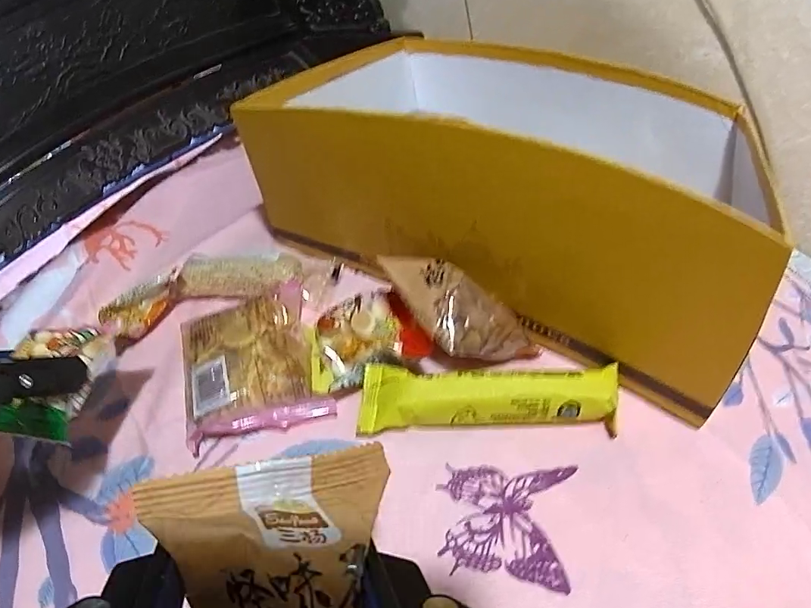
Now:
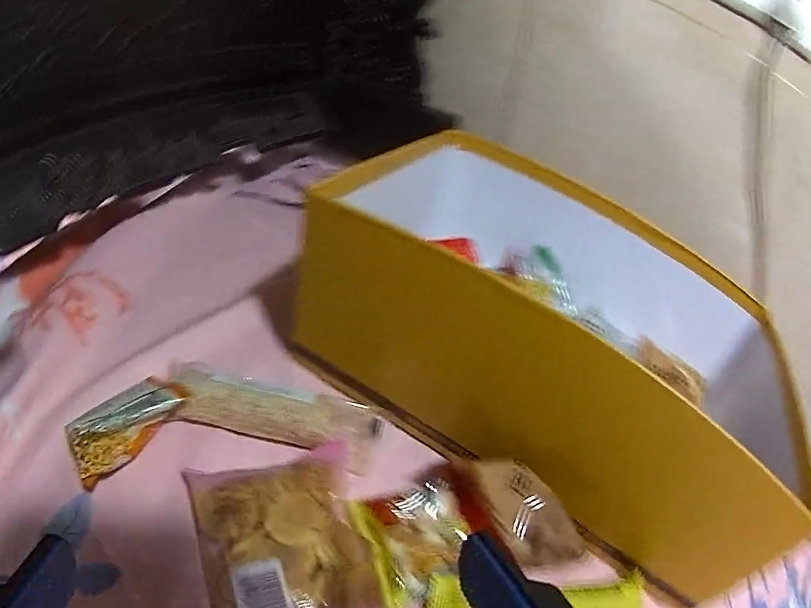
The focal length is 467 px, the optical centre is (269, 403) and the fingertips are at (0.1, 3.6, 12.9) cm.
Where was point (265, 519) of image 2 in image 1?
[220, 334]
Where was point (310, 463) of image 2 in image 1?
[262, 295]
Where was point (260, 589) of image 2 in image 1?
[208, 379]
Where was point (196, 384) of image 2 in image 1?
[191, 267]
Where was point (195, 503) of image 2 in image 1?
[184, 342]
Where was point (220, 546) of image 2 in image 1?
[191, 361]
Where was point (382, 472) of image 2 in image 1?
[334, 302]
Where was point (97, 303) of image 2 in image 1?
[136, 240]
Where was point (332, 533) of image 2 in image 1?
[271, 336]
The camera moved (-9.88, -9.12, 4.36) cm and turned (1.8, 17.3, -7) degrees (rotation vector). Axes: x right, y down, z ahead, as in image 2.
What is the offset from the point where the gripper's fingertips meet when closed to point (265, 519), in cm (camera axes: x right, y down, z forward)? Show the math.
In image 1: (220, 334)
Lens distortion: small
Corrected for the turn = (220, 334) rotated by (-1.8, -17.3, 7) degrees = (78, 329)
Shift in y = 329 − 519 = -190 px
Pixels from centre = 329 − 403 = -74 px
Depth = (focal length × move down − pixels from centre × move ahead) ÷ shift = (467 × (-9.12) − (-74) × 4.36) ÷ (-190) = (-4259.04 − (-322.64)) ÷ (-190) = -3936.4 ÷ (-190) = 20.7 cm
Right of the camera = (x − centre x) × depth ÷ focal length = (265 − 269) × 20.7 ÷ 467 = -0.2 cm
Down from the camera = (y − centre y) × depth ÷ focal length = (519 − 403) × 20.7 ÷ 467 = 5.1 cm
From the fingertips = (right, down, depth) − fingertips = (-0.2, 5.1, 20.7) − (0.1, 3.6, 12.9) = (-0.3, 1.5, 7.8) cm
Between the fingers? no
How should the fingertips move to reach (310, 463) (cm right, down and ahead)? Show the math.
In image 1: (262, 295)
Lens distortion: small
Corrected for the turn = (262, 295) rotated by (-1.8, -17.3, 7) degrees = (130, 297)
Shift in x = 130 − 310 = -180 px
Pixels from centre = 130 − 269 = -139 px
Depth = (focal length × move right − pixels from centre × move ahead) ÷ shift = (467 × (-9.88) − (-139) × 4.36) ÷ (-180) = (-4613.96 − (-606.04)) ÷ (-180) = -4007.92 ÷ (-180) = 22.3 cm
Right of the camera = (x − centre x) × depth ÷ focal length = (310 − 269) × 22.3 ÷ 467 = 2.0 cm
Down from the camera = (y − centre y) × depth ÷ focal length = (463 − 403) × 22.3 ÷ 467 = 2.9 cm
From the fingertips = (right, down, depth) − fingertips = (2.0, 2.9, 22.3) − (0.1, 3.6, 12.9) = (1.9, -0.7, 9.4) cm
Between the fingers? no
